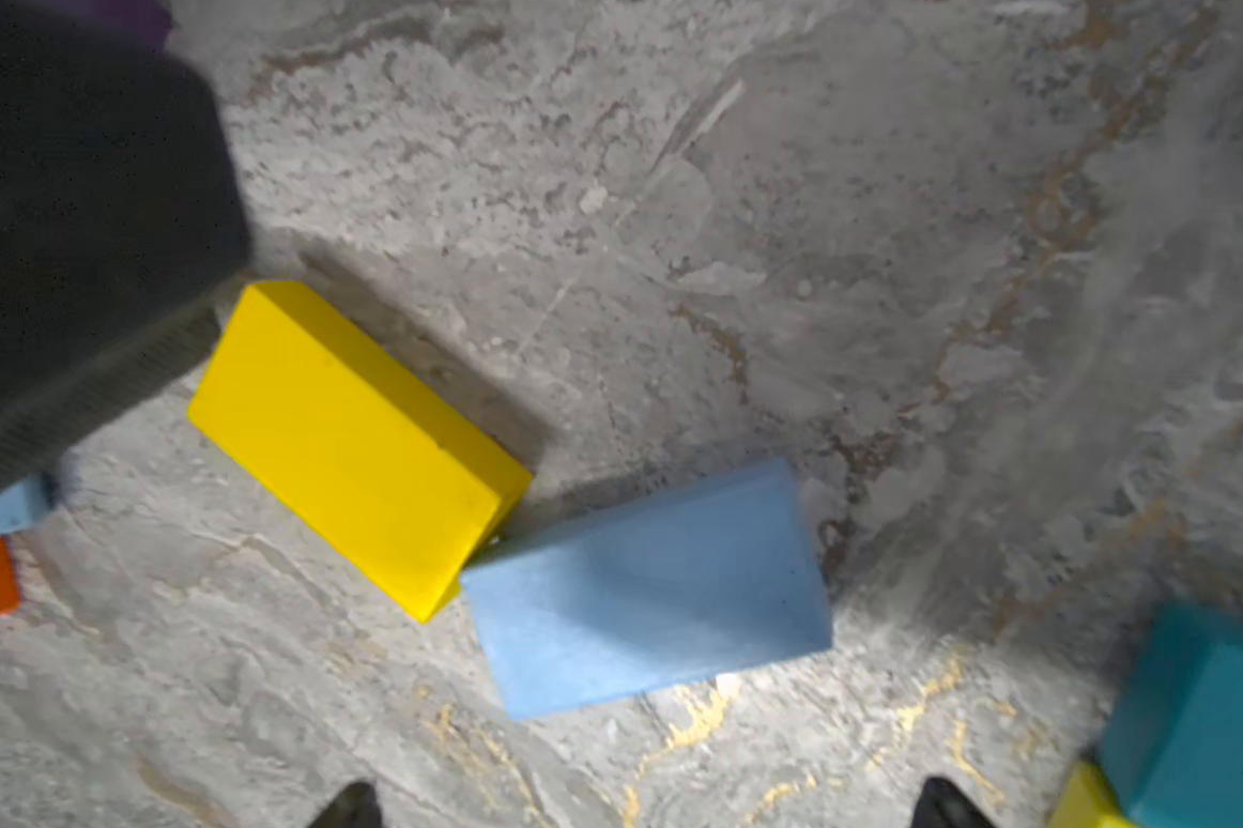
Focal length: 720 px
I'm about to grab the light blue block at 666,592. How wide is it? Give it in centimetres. 2.9 centimetres
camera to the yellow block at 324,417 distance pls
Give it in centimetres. 12.9 centimetres
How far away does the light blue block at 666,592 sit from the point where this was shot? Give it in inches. 4.6 inches
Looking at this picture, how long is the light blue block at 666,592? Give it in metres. 0.060 metres
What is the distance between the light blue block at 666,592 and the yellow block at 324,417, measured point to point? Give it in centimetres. 6.8 centimetres
